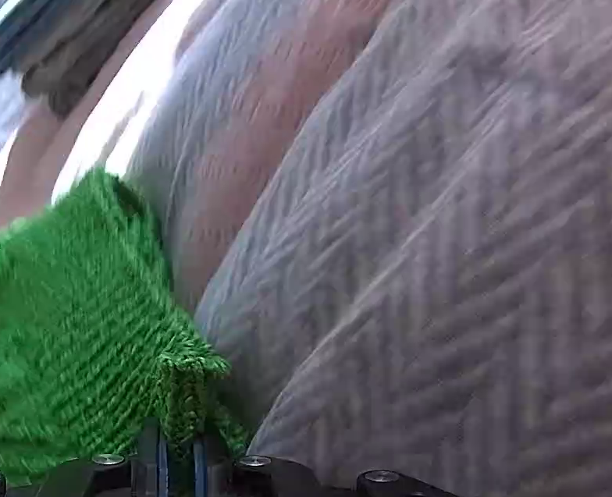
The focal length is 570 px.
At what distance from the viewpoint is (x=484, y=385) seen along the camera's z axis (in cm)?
11.1

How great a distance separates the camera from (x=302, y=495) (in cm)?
8.5

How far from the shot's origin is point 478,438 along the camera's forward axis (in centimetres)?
10.8

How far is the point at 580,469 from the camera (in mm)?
88

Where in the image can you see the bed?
[535,223]
